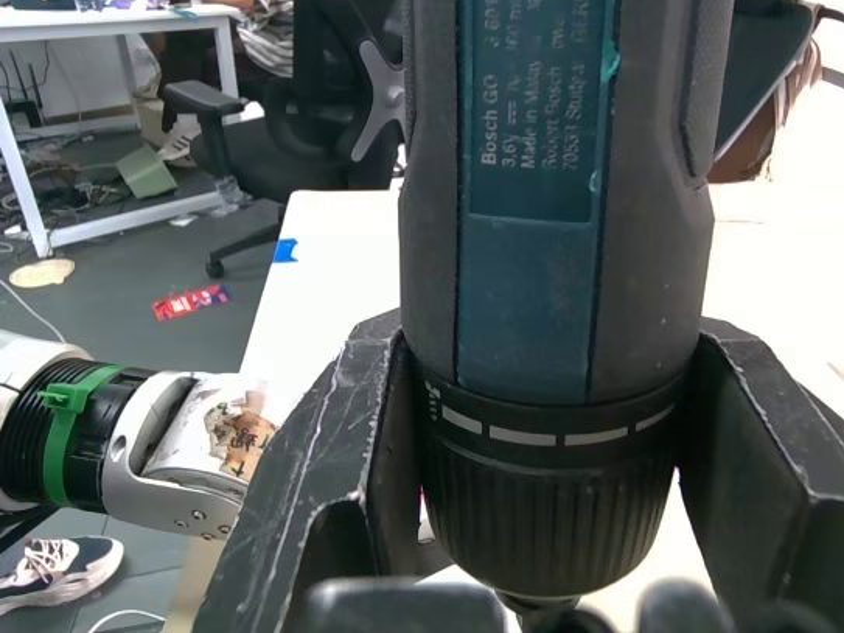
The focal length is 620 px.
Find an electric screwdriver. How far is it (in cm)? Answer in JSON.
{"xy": [571, 6], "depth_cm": 5.7}
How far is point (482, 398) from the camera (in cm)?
6.9
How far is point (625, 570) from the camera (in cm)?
8.3
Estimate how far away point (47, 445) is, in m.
0.22
